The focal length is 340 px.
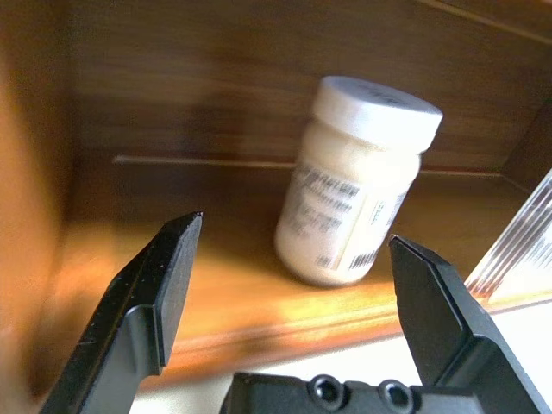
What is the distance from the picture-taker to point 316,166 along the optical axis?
145 millimetres

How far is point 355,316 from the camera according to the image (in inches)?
6.17

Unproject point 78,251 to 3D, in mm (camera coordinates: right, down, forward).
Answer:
(-88, 19, 150)

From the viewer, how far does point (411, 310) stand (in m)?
0.10

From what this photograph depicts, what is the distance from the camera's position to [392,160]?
0.13 m

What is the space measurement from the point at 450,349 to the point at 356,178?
7.5 centimetres

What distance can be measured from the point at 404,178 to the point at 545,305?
0.485ft

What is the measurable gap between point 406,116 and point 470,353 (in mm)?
86

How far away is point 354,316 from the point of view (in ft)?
0.51

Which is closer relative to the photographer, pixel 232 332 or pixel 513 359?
pixel 513 359

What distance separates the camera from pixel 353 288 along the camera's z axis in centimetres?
17.0

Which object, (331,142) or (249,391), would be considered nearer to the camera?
(249,391)

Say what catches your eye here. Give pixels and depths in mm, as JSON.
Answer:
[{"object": "short white plastic jar", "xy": [359, 180], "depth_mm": 136}]

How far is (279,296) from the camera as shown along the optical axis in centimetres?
15.7

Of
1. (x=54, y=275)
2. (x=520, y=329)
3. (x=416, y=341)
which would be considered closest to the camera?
(x=416, y=341)

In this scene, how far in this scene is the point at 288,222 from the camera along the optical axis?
16.7 cm

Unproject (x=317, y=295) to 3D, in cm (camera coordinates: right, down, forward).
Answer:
(2.0, 4.1, 16.2)

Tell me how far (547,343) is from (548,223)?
0.239 ft
